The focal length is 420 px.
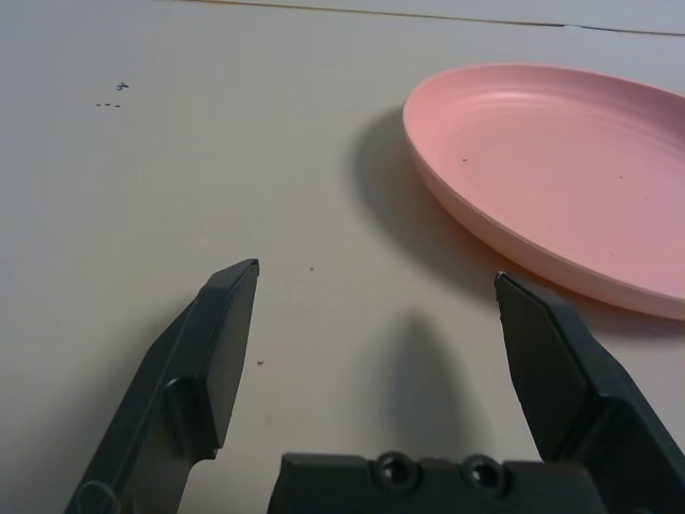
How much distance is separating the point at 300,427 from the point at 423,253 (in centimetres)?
9.2

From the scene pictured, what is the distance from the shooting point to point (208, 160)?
0.224 m

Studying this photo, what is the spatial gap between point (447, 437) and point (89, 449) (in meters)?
0.108

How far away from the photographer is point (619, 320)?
166 mm

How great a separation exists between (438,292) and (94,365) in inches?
5.11

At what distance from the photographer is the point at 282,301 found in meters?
0.170

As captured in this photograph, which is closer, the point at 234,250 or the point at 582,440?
the point at 582,440

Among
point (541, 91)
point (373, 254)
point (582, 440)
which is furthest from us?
point (541, 91)

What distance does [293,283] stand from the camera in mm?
175

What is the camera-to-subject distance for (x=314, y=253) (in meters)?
0.185

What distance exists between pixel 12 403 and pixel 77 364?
0.068ft

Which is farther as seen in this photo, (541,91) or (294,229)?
(541,91)

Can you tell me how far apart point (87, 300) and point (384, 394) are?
0.120 m

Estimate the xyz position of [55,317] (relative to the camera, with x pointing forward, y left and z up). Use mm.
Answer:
(161, 110, -22)

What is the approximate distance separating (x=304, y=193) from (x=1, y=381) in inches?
5.52

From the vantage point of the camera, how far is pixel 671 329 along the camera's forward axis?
6.50 inches

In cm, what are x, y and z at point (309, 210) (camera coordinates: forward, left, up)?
(20.3, 1.5, 2.4)

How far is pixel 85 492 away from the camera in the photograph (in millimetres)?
59

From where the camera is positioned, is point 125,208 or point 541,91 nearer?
point 125,208

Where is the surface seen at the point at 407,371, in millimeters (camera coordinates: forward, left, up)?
(145, -22, -38)

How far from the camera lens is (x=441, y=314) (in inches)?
6.45

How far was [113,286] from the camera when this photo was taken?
0.167 meters

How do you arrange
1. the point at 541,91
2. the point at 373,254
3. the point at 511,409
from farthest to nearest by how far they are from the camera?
the point at 541,91, the point at 373,254, the point at 511,409
